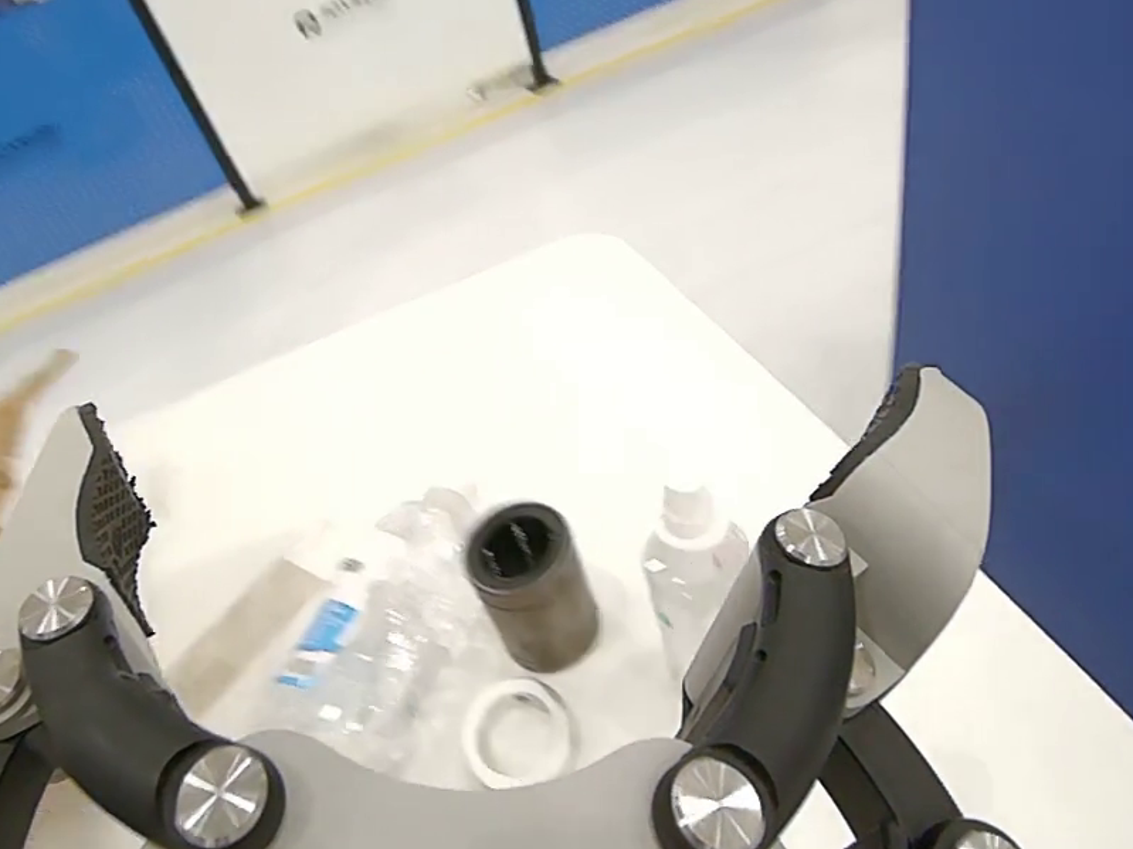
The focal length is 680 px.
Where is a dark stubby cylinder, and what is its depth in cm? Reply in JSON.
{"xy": [536, 593], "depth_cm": 28.3}
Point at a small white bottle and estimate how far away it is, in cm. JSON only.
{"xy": [689, 563], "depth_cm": 24.0}
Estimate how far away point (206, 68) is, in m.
2.738
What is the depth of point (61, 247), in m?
2.915
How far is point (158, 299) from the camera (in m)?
2.637
